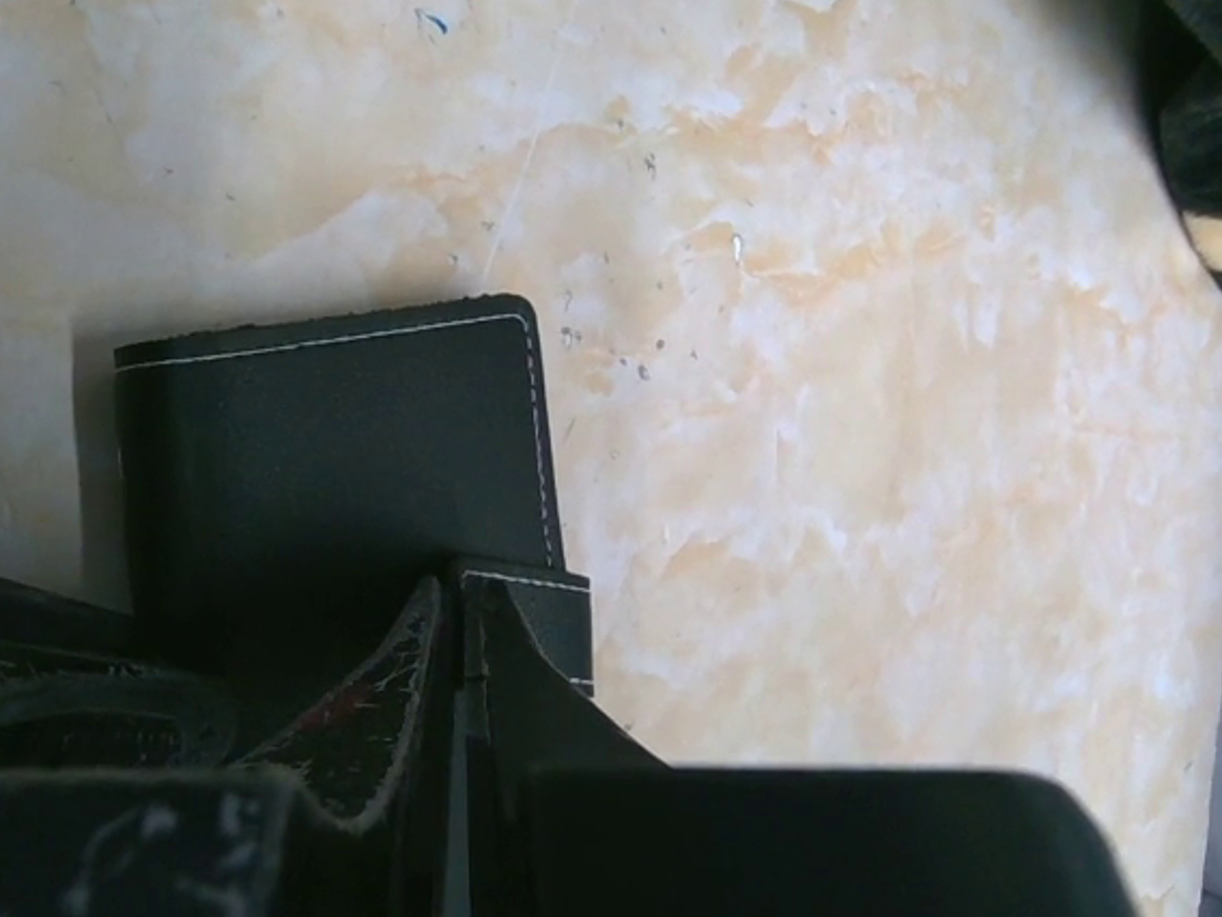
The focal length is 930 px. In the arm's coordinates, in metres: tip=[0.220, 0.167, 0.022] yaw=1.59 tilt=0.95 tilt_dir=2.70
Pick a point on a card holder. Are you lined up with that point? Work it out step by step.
Card holder: at (328, 461)
Spot straight below the gripper: (402, 586)
Error right in the image ~ -0.022 m
Error up in the image ~ 0.022 m
Image right, in the arm's axes = (cos(yaw), sin(yaw)) = (cos(1.59), sin(1.59)) = (-0.019, 1.000)
Image up, in the arm's axes = (-sin(yaw), cos(yaw)) = (-1.000, -0.019)
Move = error right * image right + error up * image up = -0.022 * (-0.019, 1.000) + 0.022 * (-1.000, -0.019) = (-0.022, -0.022) m
New position = tip + move = (0.220, 0.167) + (-0.022, -0.022) = (0.198, 0.145) m
Distance to move = sqrt((-0.022)**2 + (-0.022)**2) = 0.031 m
Lined up (within 0.02 m)? 0.031 >= 0.02, so no
